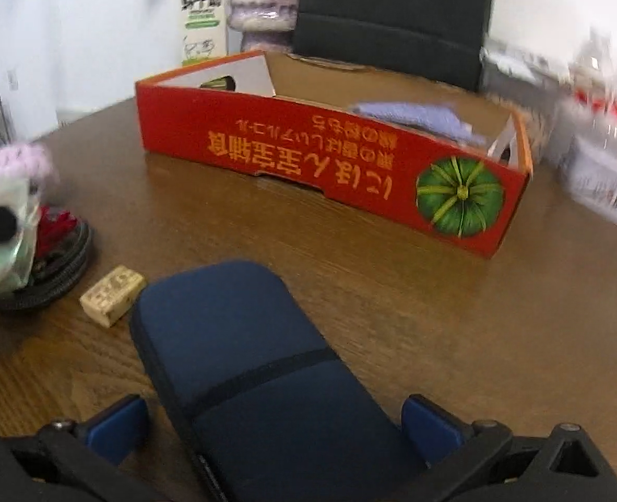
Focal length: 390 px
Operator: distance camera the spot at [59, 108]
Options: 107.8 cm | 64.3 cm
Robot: 107.8 cm
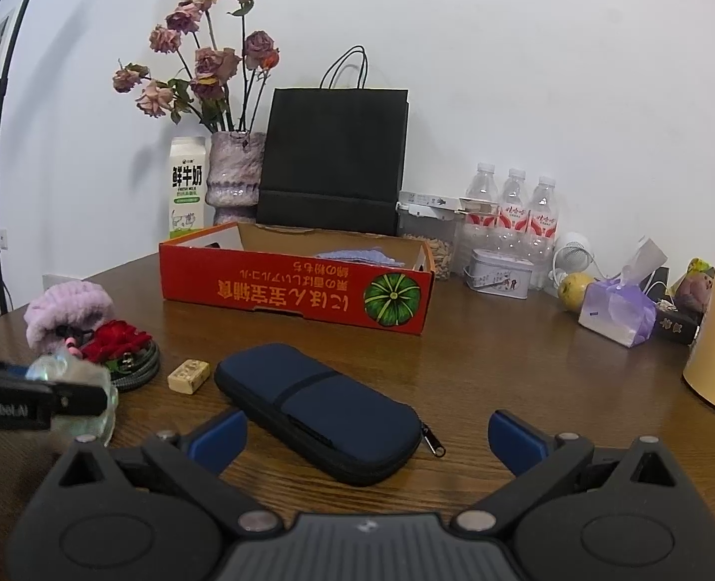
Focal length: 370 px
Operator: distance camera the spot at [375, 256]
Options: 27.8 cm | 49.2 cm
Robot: 49.2 cm
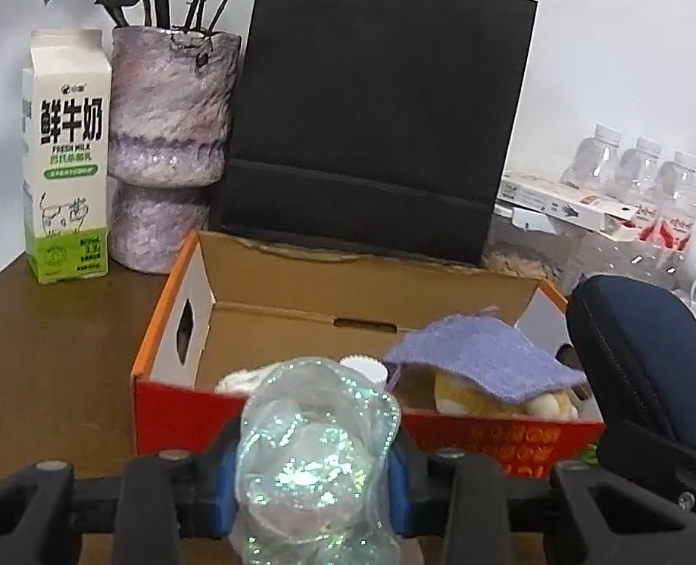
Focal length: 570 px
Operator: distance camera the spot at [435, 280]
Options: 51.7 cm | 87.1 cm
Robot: 51.7 cm
